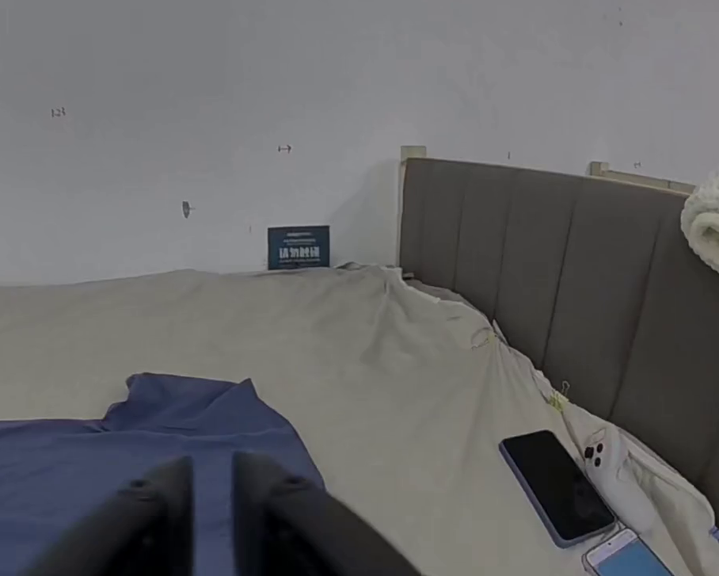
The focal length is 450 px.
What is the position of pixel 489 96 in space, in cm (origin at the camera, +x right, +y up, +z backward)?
(43.7, 57.7, -132.1)

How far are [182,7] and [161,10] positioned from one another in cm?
5.5

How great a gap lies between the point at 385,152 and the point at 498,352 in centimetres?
74.5

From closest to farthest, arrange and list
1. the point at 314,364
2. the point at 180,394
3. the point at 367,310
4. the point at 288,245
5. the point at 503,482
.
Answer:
the point at 503,482, the point at 180,394, the point at 314,364, the point at 367,310, the point at 288,245

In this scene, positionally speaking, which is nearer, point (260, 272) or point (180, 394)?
point (180, 394)

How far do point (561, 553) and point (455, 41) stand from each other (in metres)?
1.302

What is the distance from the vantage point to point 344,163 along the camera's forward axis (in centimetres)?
122.8

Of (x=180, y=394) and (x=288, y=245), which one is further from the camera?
(x=288, y=245)

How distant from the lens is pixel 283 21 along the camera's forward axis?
1058 millimetres

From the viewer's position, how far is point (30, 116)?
890 millimetres

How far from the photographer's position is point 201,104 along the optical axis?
3.446ft

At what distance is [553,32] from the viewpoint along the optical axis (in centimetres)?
134.0

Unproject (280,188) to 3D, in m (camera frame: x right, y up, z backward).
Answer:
(-0.208, 0.271, -1.189)

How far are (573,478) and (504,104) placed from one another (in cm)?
119.6

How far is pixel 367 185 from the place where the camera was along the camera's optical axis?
4.165ft

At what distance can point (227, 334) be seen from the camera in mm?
771

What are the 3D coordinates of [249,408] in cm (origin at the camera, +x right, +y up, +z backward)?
(-13.3, -15.4, -54.7)

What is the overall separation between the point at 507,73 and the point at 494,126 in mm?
183

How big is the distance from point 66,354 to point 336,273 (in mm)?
704

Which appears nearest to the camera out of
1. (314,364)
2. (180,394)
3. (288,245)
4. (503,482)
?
(503,482)

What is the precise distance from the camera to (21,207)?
0.947 m

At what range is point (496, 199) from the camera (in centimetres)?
80.1

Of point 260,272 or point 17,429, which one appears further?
point 260,272
